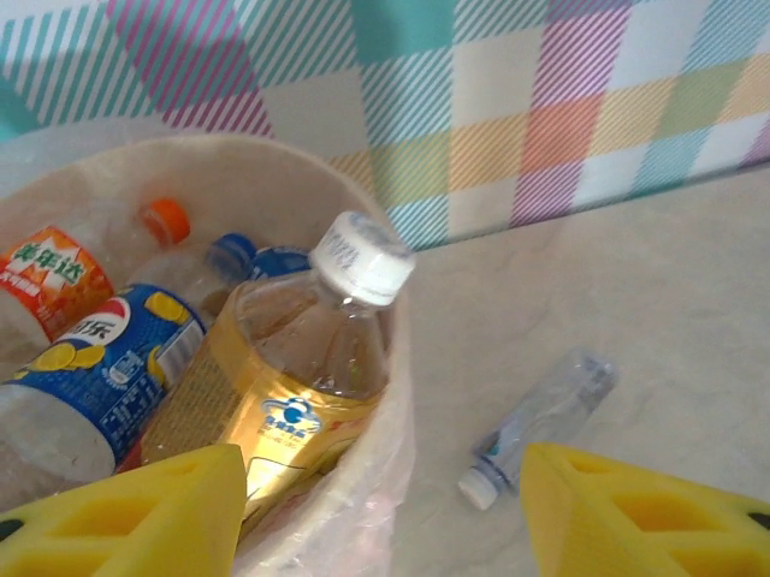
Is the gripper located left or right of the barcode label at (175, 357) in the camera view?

Right.

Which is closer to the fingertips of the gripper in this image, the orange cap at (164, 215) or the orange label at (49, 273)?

The orange label.

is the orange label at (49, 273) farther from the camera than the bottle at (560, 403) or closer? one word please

Closer.

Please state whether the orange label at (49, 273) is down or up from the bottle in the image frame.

Up.

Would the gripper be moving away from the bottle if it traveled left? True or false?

True.

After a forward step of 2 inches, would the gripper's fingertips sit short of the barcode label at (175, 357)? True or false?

True.

